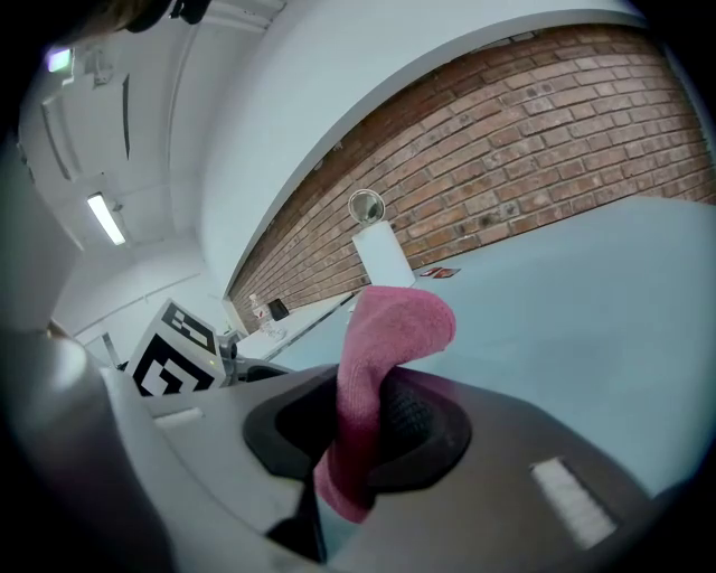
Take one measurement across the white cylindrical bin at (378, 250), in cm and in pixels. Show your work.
True span ≈ 11.5 cm
Edges: (366, 267), (400, 250)
Span in the image = √((400 − 366)² + (267 − 250)²) = 38 px
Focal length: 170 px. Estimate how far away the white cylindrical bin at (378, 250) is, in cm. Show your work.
Distance from the camera = focal length × true span ÷ span in the image = 170 × 11.5 ÷ 38 = 51.4 cm
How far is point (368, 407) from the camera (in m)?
0.07
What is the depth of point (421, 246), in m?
0.65
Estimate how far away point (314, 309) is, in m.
0.93
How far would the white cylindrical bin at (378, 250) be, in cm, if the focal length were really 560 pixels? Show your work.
Distance from the camera = focal length × true span ÷ span in the image = 560 × 11.5 ÷ 38 = 169.5 cm
